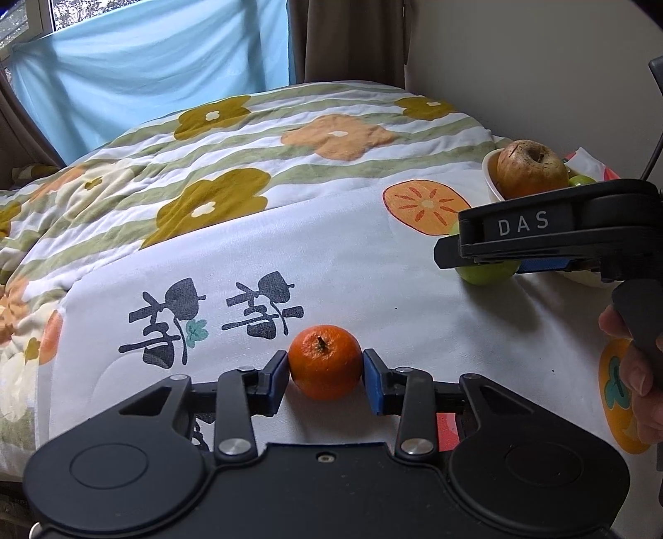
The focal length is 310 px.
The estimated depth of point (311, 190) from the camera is 57.1 cm.
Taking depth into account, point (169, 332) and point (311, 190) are 44.7 cm apart.
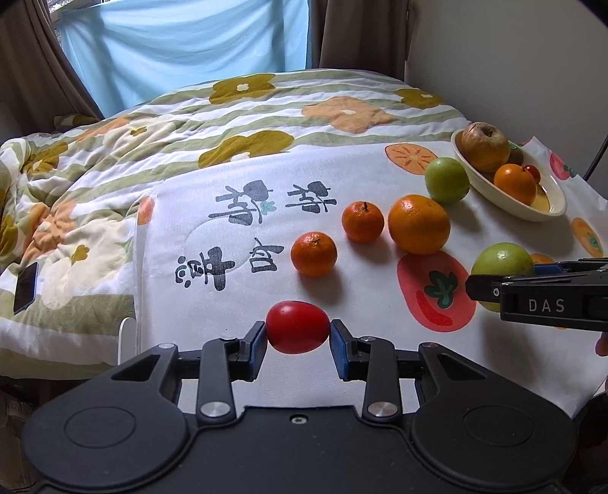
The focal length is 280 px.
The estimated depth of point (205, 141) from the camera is 75.1 cm.
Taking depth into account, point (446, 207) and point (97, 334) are 57.2 cm apart.
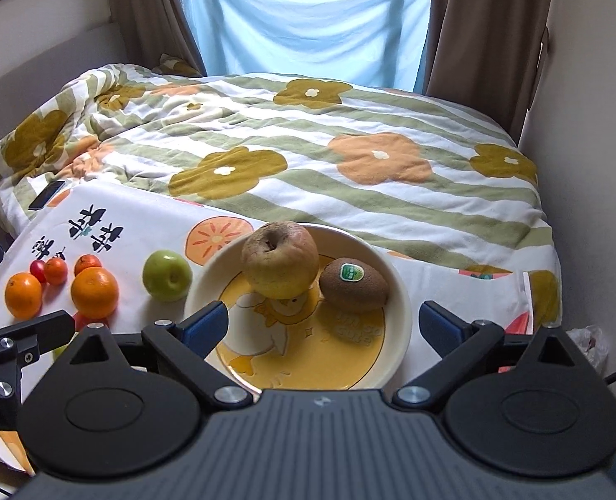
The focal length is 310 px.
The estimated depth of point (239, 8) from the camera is 121.9 cm.
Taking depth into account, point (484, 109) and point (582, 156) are 61.7 cm apart.
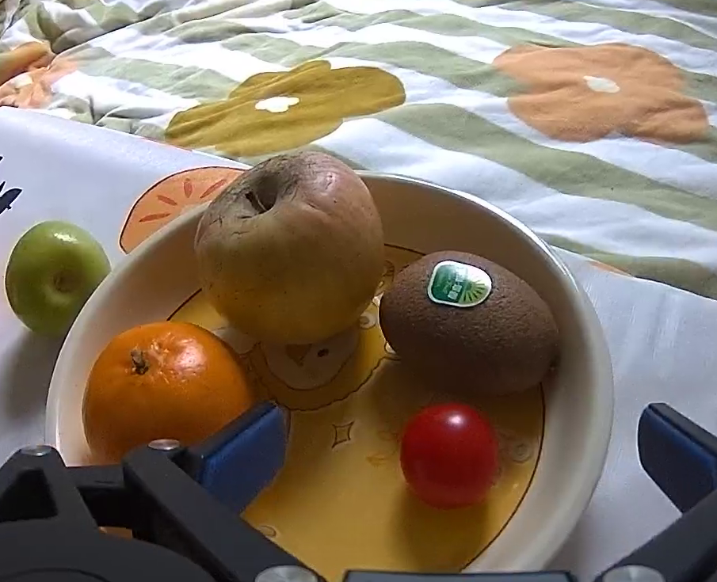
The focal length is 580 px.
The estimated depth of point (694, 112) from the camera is 63.0 cm.
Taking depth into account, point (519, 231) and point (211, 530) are 18.2 cm apart.
